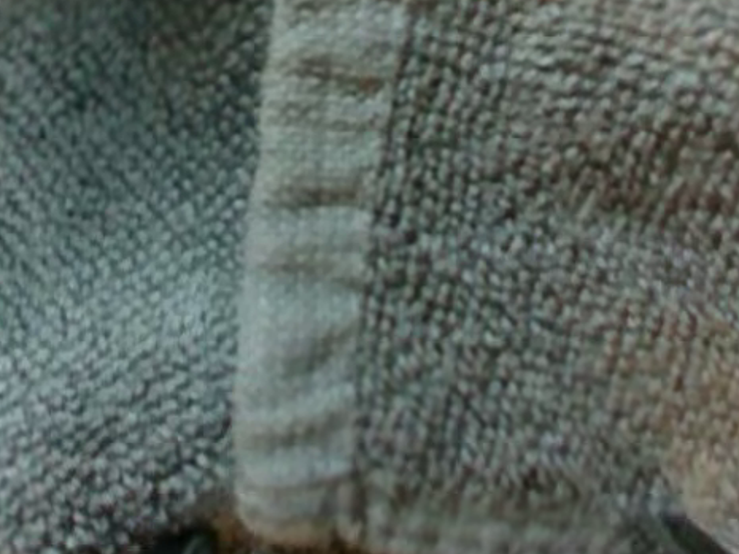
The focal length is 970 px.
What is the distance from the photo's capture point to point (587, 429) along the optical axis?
158 mm

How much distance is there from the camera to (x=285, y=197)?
0.144 meters

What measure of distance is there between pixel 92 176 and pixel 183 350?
2.9 centimetres

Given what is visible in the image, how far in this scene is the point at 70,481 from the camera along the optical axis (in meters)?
0.143

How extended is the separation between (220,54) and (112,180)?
0.080ft

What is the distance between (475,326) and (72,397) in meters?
0.062

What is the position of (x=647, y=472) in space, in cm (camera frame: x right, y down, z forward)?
(4.7, 3.3, 16.1)

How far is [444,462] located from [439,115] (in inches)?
2.13

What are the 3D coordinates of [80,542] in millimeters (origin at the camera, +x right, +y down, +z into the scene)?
(-43, 40, 144)

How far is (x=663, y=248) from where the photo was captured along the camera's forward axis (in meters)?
0.158

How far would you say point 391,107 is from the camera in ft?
0.476

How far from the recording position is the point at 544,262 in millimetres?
154

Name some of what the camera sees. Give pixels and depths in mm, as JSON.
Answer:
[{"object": "towel hem", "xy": [309, 332], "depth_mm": 147}]

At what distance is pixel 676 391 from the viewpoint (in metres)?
0.161

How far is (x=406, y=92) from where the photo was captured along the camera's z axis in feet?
0.477
